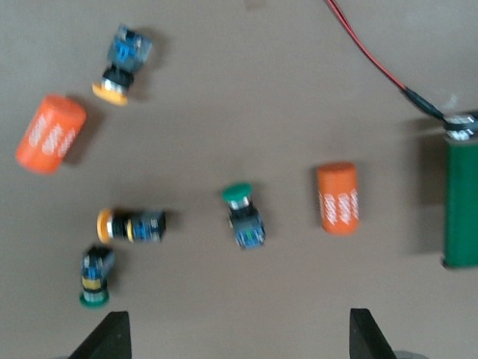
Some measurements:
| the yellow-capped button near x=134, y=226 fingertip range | 32.9 centimeters |
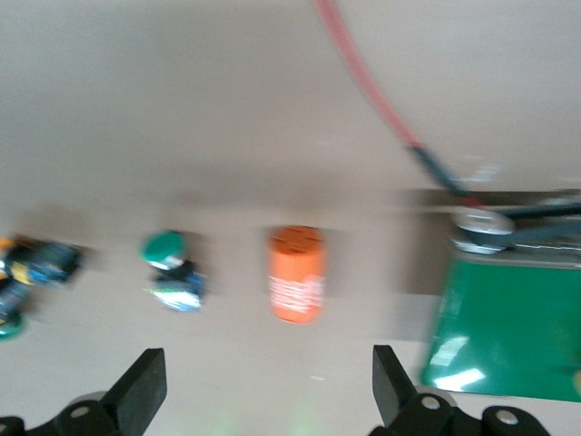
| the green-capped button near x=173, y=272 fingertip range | 19.0 centimeters |
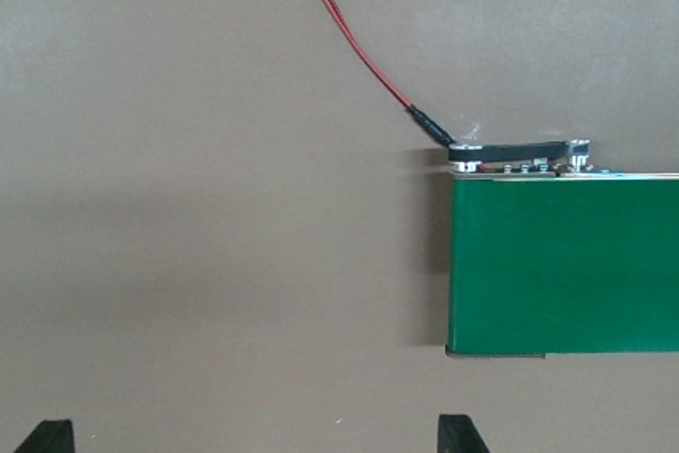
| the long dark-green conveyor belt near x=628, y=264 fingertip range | 43.6 centimeters |
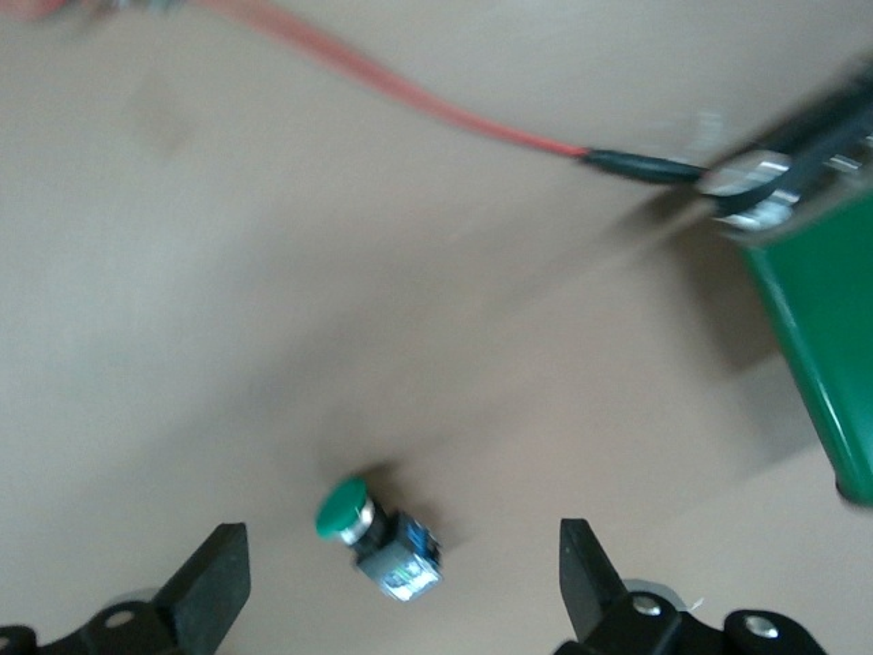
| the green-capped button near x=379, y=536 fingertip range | 15.7 centimeters |
